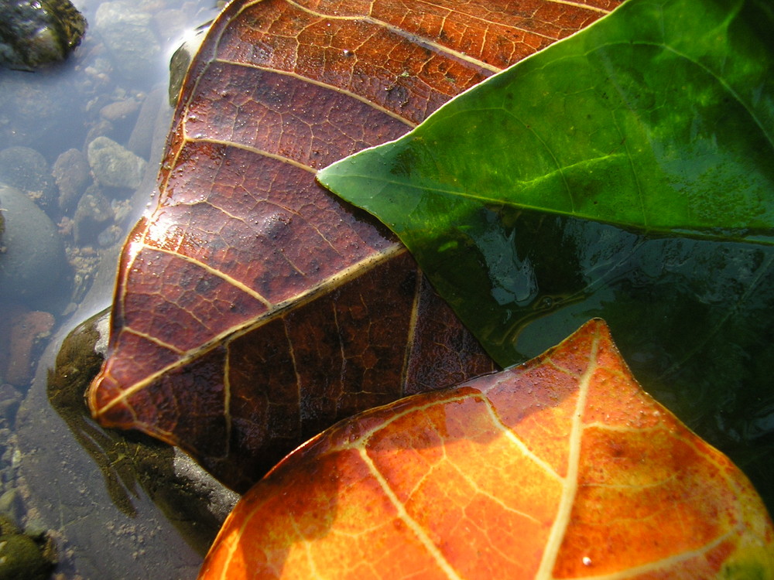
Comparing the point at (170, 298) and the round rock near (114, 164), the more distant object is the round rock near (114, 164).
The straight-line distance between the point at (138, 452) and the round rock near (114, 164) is 122 mm.
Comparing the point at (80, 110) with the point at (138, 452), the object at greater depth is the point at (80, 110).
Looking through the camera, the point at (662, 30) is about 171 mm away.
